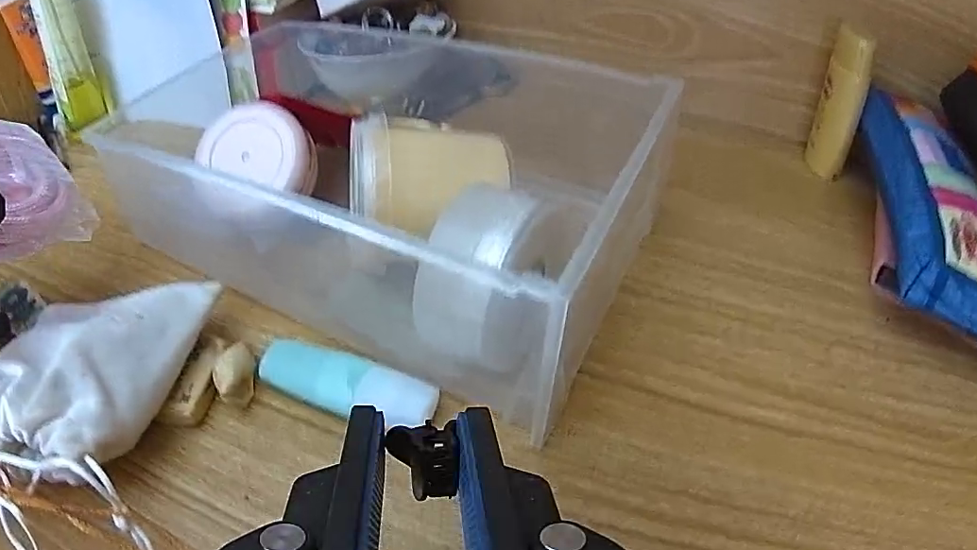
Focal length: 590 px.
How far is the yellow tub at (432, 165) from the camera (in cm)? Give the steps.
Real span ≈ 6.1 cm
Edge pixels: (349, 171), (505, 188)
Span in pixels = √((505 − 349)² + (188 − 171)²) = 157 px
Distance from the camera = focal length × real span / span in pixels = 590 × 6.1 / 157 = 22.9 cm
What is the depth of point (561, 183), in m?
0.314
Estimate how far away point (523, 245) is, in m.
0.189
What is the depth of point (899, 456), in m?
0.172
